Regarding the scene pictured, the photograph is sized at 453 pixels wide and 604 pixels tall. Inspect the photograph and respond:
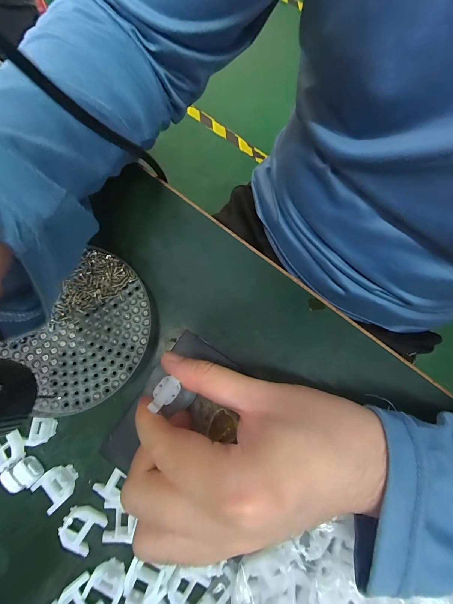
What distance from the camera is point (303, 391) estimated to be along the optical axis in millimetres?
146

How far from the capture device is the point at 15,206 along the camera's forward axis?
9.8 centimetres

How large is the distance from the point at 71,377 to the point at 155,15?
0.804 ft

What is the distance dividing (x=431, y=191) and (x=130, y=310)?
241 millimetres

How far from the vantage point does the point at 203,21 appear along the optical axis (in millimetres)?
183

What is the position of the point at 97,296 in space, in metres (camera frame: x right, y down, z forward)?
(-0.092, -0.004, 0.198)

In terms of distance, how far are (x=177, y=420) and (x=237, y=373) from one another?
0.156 feet

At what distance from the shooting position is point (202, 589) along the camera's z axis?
0.554 ft

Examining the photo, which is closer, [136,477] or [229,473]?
[229,473]

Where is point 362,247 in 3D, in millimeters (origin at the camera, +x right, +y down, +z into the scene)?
(137, -55, 278)

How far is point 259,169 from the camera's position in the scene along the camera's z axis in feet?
1.297

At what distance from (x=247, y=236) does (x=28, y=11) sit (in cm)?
69.9

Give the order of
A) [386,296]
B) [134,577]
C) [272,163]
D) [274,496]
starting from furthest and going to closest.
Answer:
[272,163] > [386,296] > [134,577] > [274,496]

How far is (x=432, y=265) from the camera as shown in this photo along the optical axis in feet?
0.851

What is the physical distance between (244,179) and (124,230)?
123.3cm

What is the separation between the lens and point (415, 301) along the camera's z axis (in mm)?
305

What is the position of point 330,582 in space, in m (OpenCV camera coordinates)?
(0.057, 0.155, 0.153)

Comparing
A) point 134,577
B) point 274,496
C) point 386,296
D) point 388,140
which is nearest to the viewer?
point 274,496

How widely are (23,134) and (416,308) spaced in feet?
1.242

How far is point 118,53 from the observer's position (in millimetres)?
183

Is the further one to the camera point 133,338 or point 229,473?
point 133,338

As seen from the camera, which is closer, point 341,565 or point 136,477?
point 136,477

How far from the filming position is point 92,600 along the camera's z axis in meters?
0.168
